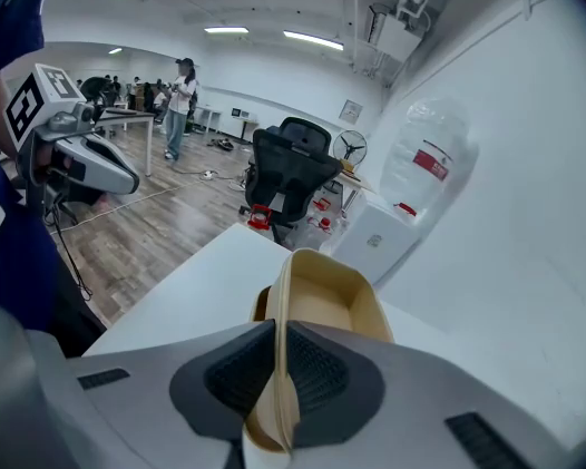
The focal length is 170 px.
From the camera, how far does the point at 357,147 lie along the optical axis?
11.881ft

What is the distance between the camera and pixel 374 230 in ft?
2.301

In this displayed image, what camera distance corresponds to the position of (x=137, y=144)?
2.334 meters

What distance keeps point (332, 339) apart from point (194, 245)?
1.429 metres

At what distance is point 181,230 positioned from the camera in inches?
51.40

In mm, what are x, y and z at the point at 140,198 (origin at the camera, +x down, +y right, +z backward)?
(-396, -1604, -1363)

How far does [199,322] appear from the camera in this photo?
169mm

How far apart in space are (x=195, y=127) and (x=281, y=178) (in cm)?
522.5

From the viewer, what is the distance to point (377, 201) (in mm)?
704

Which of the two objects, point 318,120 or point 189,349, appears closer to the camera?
point 189,349

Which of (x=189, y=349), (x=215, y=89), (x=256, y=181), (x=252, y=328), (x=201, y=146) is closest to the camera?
(x=189, y=349)

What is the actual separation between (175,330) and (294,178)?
1.054 m

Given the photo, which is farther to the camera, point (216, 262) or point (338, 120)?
point (338, 120)

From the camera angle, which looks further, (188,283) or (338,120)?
(338,120)

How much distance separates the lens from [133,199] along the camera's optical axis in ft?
4.280

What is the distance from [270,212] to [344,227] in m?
0.423

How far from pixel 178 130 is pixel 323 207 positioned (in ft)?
8.784

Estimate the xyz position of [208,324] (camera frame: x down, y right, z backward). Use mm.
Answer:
(110, -101, -172)

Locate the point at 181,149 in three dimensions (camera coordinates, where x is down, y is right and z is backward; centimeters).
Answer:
(-173.6, -222.2, -275.6)

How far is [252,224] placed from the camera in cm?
86.6

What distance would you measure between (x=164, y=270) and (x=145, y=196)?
1.068 metres

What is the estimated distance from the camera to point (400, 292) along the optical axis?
2.059 ft

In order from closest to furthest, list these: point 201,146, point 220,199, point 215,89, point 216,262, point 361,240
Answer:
point 216,262 → point 361,240 → point 220,199 → point 201,146 → point 215,89
